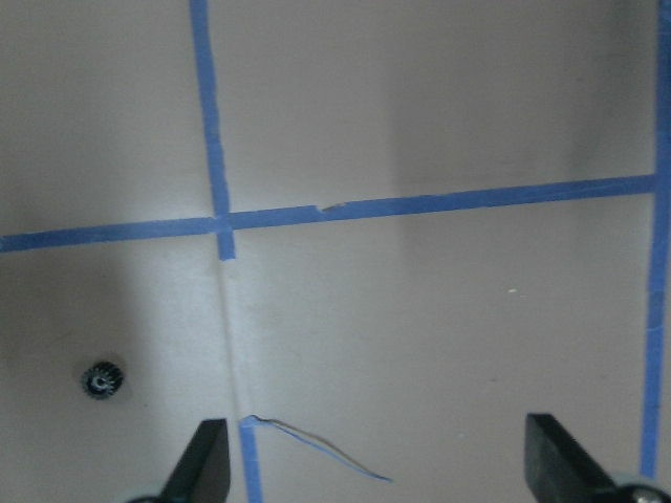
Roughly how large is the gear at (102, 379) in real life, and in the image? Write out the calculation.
Actual size ≈ 2.3 cm
Opposite edges: (92, 367), (113, 393)
Apparent size = sqrt((113 - 92)^2 + (393 - 367)^2) = 33 px
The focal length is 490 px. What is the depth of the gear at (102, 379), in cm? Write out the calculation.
Depth = focal length * actual size / apparent size = 490 * 2.3 / 33 = 34.2 cm
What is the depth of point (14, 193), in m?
0.313
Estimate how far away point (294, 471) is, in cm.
34.5
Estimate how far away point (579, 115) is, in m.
0.287
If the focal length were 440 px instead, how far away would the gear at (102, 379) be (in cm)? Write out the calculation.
Depth = focal length * actual size / apparent size = 440 * 2.3 / 33 = 30.7 cm
